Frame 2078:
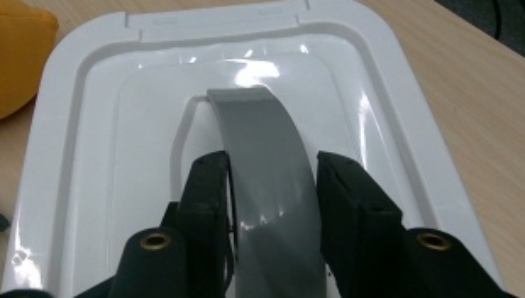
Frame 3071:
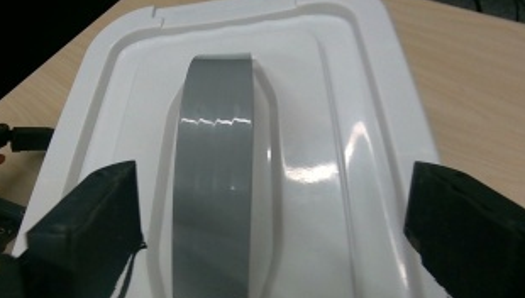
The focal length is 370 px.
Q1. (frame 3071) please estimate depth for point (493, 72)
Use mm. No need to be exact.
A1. In camera coordinates, point (493, 72) has a depth of 327 mm.

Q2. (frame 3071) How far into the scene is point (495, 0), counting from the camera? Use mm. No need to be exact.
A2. Point (495, 0) has a depth from the camera of 1291 mm.

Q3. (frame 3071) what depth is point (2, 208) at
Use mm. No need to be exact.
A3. Seen from the camera, point (2, 208) lies at a depth of 245 mm.

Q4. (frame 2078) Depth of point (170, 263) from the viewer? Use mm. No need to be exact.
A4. Seen from the camera, point (170, 263) lies at a depth of 62 mm.

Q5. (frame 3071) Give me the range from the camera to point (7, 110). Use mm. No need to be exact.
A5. The estimated depth of point (7, 110) from the camera is 386 mm.

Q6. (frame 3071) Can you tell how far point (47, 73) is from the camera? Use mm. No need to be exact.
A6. Along the camera's viewing axis, point (47, 73) is 409 mm out.

